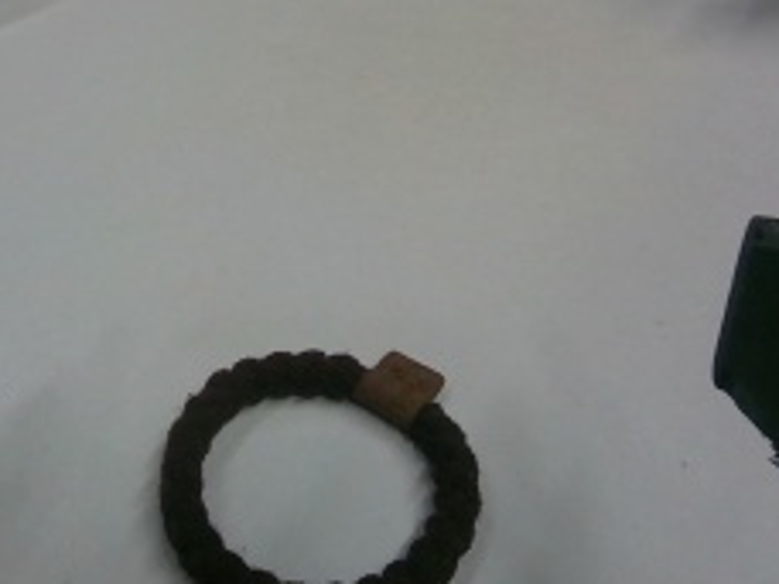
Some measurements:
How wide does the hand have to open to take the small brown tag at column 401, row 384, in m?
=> about 0.013 meters
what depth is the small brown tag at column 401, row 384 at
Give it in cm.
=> about 15.9 centimeters
